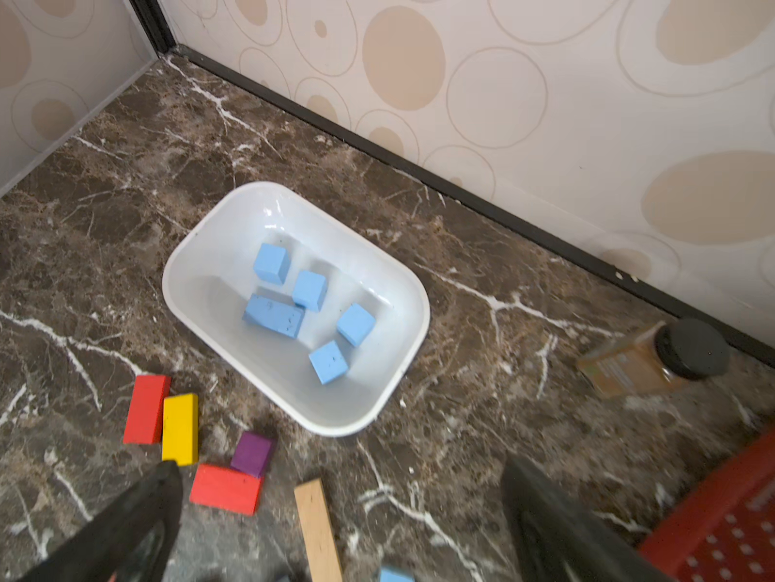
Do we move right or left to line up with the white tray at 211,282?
left
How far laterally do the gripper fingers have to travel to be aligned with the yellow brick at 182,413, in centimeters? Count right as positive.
-15.7
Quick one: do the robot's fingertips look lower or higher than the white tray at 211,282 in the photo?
lower
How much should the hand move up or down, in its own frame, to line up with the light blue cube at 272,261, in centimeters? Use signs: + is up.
-4.7
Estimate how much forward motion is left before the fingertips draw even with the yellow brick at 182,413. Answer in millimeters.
171
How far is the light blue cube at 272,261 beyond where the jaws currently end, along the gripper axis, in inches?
10.6
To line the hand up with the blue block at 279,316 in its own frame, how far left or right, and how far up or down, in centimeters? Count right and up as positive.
(-6.8, -9.4)
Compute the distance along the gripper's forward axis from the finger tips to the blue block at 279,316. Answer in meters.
0.239
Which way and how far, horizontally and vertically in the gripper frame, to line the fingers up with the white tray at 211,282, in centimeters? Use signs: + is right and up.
(-15.4, -7.5)
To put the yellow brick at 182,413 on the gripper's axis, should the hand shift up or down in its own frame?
down
